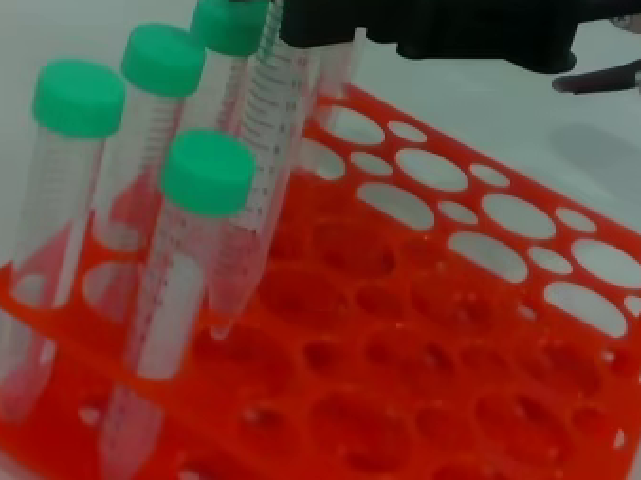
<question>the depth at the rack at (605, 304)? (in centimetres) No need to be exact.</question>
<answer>45 centimetres</answer>
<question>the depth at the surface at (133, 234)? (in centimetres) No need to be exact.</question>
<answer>32 centimetres</answer>
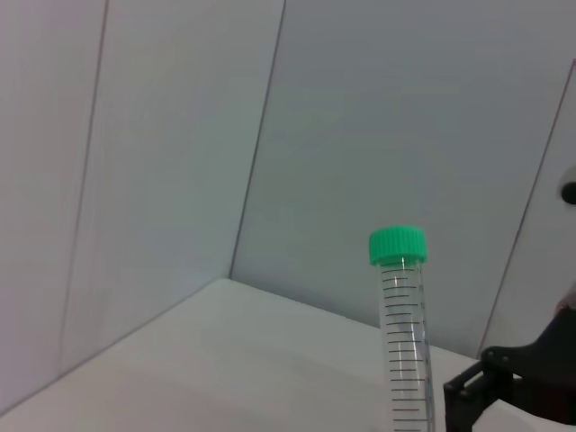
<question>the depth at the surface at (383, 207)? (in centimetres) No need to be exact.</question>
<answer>80 centimetres</answer>
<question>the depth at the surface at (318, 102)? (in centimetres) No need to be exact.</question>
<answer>80 centimetres</answer>
